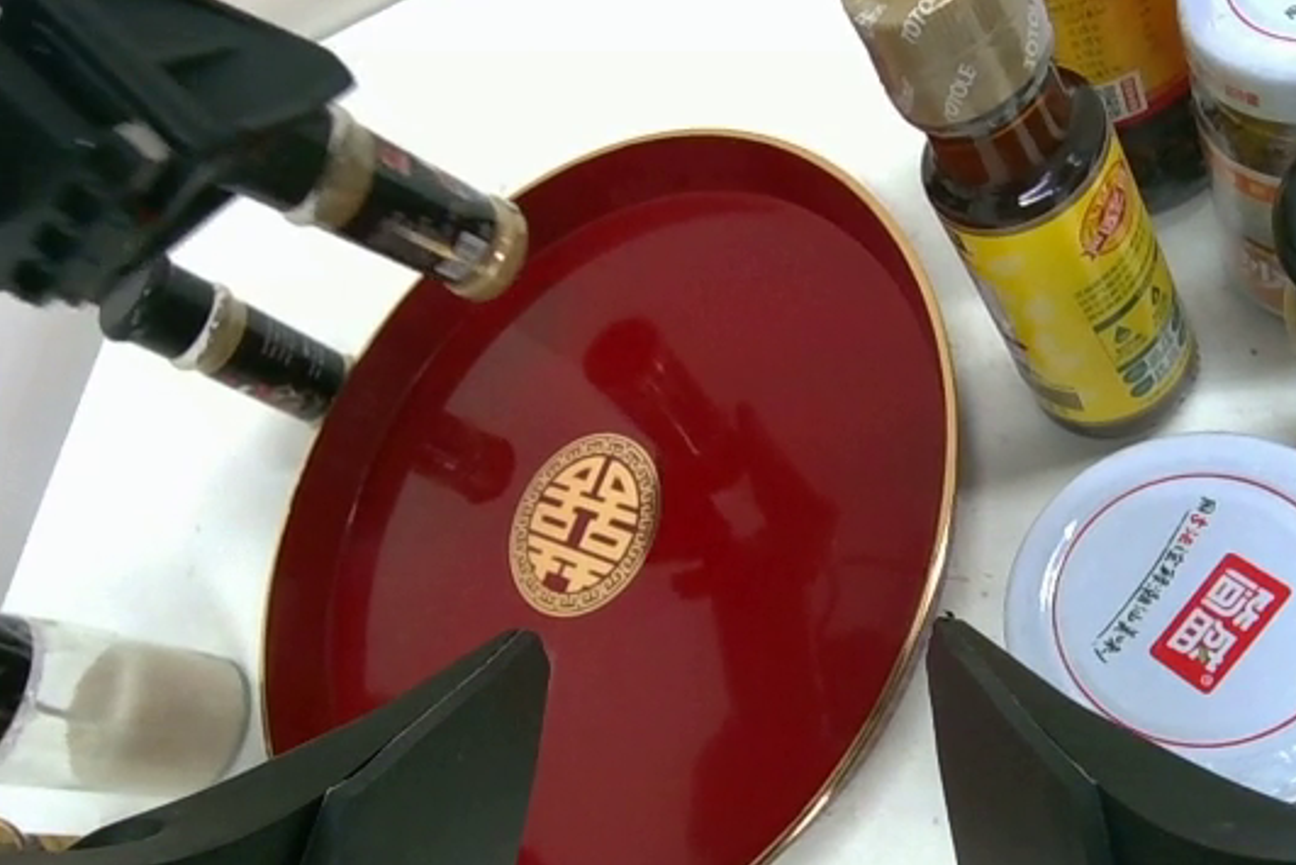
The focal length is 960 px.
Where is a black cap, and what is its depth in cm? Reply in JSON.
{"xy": [159, 305], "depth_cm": 37.4}
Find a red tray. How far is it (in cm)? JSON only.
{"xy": [673, 459], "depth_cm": 33.8}
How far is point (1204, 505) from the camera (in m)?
0.154
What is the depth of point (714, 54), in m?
0.407
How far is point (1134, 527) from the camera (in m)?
0.158
